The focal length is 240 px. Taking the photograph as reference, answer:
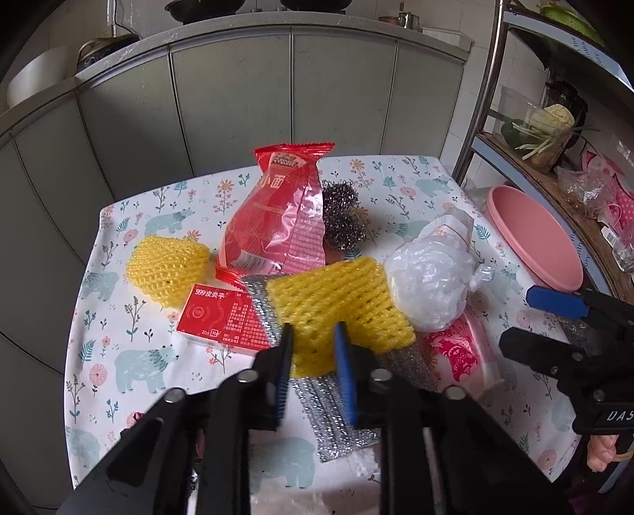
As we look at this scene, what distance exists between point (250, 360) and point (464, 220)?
191 mm

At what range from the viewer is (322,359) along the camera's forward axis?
0.119 metres

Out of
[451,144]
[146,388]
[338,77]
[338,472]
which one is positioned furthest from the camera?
[451,144]

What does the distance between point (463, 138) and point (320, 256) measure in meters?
1.134

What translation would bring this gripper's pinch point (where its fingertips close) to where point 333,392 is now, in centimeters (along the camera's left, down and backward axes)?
(-1.0, 3.4, 0.6)

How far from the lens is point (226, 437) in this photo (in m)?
0.049

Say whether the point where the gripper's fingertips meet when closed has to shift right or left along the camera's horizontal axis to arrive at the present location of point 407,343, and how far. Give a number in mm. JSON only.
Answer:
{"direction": "right", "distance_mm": 52}

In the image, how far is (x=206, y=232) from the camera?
0.232 m

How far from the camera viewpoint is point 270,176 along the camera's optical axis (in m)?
0.164

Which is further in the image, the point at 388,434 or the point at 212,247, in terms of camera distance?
the point at 212,247

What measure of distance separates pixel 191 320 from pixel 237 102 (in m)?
0.805

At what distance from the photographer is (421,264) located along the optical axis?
0.130 metres

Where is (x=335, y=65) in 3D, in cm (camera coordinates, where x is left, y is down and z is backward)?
(-6.9, -70.8, -62.9)

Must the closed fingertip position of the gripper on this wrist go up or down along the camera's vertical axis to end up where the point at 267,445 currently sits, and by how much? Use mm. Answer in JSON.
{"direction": "down", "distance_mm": 76}

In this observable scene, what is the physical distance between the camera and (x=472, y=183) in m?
0.853

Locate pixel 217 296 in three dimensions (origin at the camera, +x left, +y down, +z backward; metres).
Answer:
(0.069, 0.019, -0.161)

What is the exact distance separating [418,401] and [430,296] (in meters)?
0.074

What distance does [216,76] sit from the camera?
554mm

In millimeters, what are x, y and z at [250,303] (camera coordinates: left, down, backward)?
(44, 23, -160)

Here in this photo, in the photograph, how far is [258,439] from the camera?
0.124 meters

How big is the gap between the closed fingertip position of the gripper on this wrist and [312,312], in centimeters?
1.4

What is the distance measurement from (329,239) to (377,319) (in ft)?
0.314

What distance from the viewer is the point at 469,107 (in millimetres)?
749

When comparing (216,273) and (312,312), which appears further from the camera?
(216,273)

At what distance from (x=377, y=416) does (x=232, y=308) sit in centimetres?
12.0

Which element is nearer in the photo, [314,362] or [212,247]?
[314,362]

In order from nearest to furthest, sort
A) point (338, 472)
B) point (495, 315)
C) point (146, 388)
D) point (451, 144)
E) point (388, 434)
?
point (388, 434) → point (338, 472) → point (146, 388) → point (495, 315) → point (451, 144)
